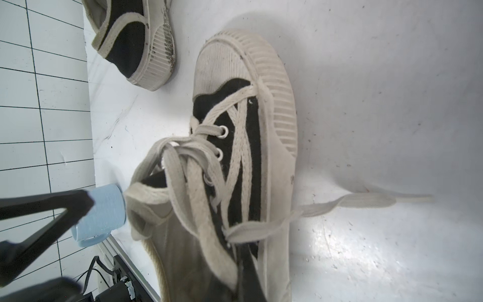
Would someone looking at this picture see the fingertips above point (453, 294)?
yes

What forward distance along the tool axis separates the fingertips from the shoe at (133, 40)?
15.9cm

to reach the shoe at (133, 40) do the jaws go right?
no

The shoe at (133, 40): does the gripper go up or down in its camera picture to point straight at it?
up

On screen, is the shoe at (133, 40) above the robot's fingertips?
yes

